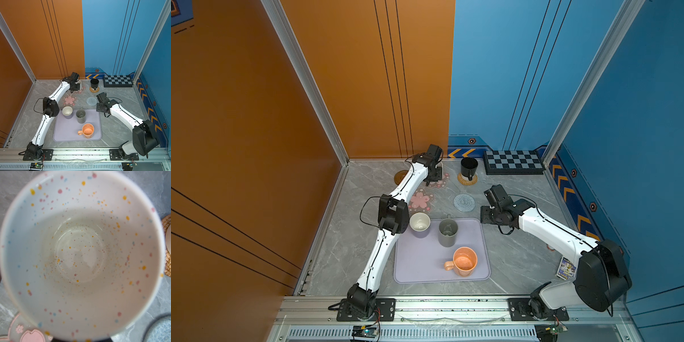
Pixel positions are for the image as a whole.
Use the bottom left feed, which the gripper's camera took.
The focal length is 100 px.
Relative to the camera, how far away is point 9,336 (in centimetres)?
13.7

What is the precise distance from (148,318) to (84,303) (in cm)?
14.6

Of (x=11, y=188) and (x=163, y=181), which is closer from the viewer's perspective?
(x=11, y=188)

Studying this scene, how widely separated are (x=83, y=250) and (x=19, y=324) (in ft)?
0.456

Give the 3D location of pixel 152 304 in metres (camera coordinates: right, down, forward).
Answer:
(0.113, 0.076, 0.169)

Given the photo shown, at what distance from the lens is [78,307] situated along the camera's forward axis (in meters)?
0.083

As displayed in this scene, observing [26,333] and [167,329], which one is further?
[167,329]

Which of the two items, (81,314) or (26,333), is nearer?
(81,314)

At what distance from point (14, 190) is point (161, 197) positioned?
240mm

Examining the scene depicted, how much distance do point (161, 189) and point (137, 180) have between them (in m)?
0.046

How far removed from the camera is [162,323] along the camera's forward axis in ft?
0.539

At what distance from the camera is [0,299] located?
13.6 centimetres

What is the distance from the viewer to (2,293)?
0.136 m

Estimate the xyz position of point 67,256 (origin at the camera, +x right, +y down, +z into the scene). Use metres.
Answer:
(-0.026, 0.000, 0.134)

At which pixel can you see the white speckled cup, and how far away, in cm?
(81,253), 13.5 cm

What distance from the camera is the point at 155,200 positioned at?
0.170m

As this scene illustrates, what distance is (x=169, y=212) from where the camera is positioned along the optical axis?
0.173 meters
